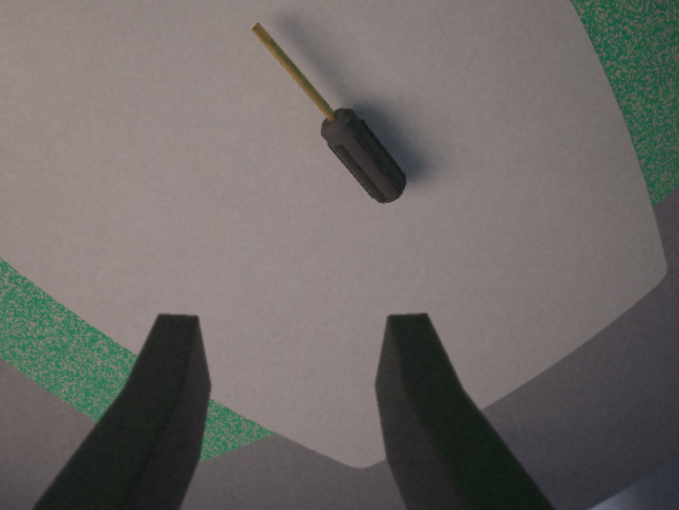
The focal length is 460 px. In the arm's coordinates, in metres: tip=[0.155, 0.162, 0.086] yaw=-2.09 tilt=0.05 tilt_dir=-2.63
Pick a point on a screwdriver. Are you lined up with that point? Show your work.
Screwdriver: at (347, 136)
Where the gripper would land: (277, 100)
Offset right in the picture ~ 0.032 m
Offset up in the picture ~ -0.012 m
Picture right, in the arm's axes = (cos(yaw), sin(yaw)) = (cos(-2.09), sin(-2.09)) = (-0.496, -0.868)
Picture up, in the arm's axes = (-sin(yaw), cos(yaw)) = (0.868, -0.496)
Move = offset right * picture right + offset up * picture up = 0.032 * (-0.496, -0.868) + (-0.012) * (0.868, -0.496) = (-0.026, -0.022) m
Goal = tip + move = (0.155, 0.162) + (-0.026, -0.022) = (0.129, 0.140) m
Length of the move = sqrt((-0.026)**2 + (-0.022)**2) = 0.034 m
Lined up (within 0.02 m)? 0.034 >= 0.02, so no
